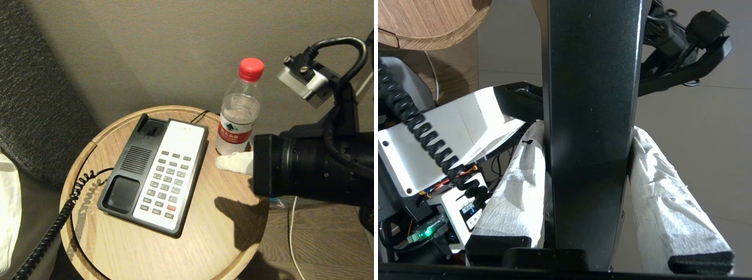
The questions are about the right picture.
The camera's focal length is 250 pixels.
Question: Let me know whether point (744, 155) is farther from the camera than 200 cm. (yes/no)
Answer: No

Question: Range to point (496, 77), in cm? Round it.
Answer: 124

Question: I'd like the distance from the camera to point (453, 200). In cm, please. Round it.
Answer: 50

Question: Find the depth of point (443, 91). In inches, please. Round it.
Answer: 43

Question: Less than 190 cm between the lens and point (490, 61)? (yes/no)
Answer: Yes

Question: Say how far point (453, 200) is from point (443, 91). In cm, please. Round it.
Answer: 75

